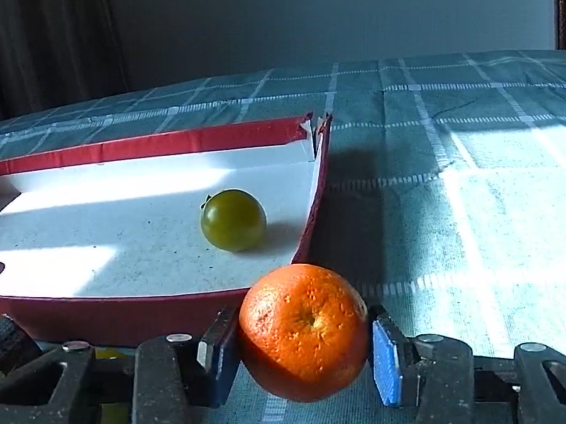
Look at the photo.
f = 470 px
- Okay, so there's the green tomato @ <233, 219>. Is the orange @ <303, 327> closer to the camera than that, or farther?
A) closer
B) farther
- A
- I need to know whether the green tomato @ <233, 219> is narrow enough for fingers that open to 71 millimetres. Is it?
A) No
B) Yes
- B
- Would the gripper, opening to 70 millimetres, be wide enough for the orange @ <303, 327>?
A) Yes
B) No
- A
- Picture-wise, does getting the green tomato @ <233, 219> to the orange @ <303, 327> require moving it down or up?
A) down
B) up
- A
